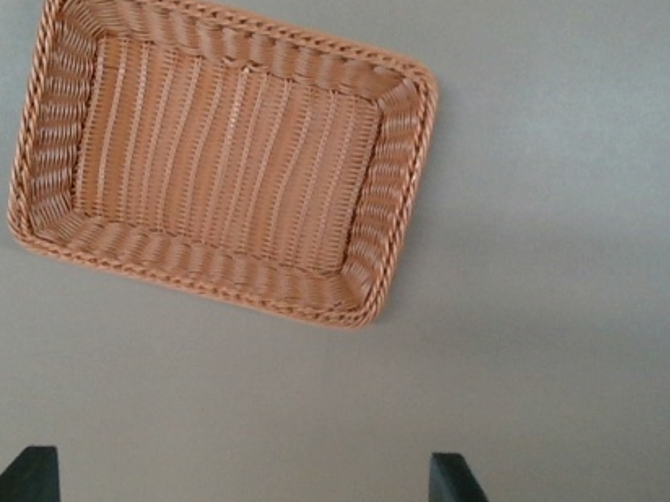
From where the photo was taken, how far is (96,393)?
2.053 feet

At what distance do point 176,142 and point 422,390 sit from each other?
0.352 m

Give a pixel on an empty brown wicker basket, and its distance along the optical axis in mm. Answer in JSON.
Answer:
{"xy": [223, 288], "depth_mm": 562}

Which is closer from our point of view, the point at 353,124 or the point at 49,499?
the point at 49,499

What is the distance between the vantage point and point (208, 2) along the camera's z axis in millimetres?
523

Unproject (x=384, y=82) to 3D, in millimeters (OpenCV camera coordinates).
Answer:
(43, -151, 569)

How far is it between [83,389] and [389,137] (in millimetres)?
395

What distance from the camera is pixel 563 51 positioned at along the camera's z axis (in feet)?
2.032

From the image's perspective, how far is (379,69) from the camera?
55.1cm

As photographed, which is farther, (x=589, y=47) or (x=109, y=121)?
(x=589, y=47)

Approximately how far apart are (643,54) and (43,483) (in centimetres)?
65.6

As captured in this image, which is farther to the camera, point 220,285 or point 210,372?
point 210,372

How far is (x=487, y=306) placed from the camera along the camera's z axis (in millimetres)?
652

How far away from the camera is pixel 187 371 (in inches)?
24.86

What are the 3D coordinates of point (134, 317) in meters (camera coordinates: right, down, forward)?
(-0.201, 0.067, 0.617)

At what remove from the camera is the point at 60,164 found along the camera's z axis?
56.7cm

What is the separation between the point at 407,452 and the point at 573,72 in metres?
0.416

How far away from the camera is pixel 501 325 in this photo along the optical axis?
0.657 m
